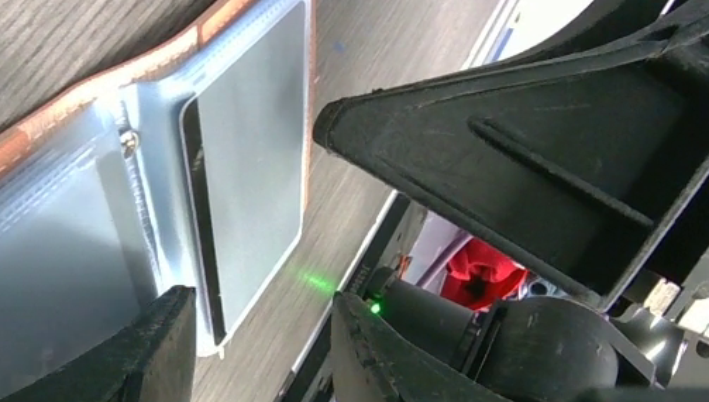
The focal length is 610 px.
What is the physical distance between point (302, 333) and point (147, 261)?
0.577ft

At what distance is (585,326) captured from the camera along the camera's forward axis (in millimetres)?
322

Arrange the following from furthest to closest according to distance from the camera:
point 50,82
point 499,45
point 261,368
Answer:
point 499,45 → point 261,368 → point 50,82

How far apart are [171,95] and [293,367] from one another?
0.713 feet

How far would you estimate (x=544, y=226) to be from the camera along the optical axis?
0.163 m

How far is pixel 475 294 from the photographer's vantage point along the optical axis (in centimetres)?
70.0

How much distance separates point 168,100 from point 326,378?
25.0 centimetres

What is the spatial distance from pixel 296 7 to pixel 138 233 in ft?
0.233

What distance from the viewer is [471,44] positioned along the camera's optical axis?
16.13 inches

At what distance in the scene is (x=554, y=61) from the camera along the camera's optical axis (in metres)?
0.156

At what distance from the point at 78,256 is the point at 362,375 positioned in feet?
0.194

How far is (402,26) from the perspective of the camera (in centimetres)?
26.6

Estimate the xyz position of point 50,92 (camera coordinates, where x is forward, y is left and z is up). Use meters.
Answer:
(0.099, 0.052, 0.019)

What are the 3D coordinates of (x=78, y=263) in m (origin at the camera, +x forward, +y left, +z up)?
(0.111, 0.053, -0.012)

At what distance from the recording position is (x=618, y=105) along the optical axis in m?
0.159

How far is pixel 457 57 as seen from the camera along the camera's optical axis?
1.260 feet

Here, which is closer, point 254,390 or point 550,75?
point 550,75

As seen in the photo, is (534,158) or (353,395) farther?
(534,158)

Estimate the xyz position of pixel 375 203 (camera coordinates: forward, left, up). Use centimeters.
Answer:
(33.7, -1.0, -0.2)

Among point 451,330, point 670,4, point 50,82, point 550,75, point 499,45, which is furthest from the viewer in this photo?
point 499,45

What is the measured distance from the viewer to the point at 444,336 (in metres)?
0.337

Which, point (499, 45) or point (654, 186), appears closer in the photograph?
point (654, 186)

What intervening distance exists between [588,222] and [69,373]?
0.426 ft
